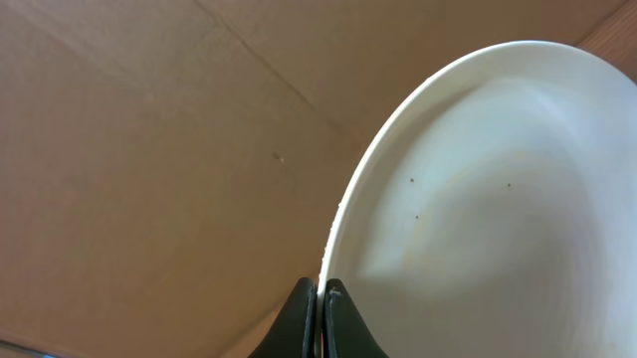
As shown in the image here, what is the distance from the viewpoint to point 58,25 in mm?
408

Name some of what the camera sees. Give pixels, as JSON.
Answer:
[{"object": "white plate", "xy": [478, 199]}]

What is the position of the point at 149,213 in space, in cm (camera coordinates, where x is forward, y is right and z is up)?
(56.1, -29.7, -5.8)

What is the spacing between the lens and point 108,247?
58.6 centimetres

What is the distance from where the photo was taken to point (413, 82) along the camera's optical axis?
0.50 metres

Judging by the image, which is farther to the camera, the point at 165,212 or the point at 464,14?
the point at 165,212

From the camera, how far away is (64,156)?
491 millimetres

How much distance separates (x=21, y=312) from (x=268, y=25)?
0.74 m

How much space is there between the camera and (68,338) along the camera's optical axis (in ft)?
2.29

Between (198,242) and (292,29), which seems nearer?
(292,29)

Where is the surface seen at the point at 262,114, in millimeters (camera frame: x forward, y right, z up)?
(499, -90, 100)

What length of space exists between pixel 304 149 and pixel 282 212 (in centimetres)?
13.1

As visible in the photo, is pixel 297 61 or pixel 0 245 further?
pixel 0 245

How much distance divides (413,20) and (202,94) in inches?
12.72

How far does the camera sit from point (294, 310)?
72mm

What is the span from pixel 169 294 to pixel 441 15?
2.327 feet

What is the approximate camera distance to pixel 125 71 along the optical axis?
0.44m

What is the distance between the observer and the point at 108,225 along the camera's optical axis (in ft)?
1.84
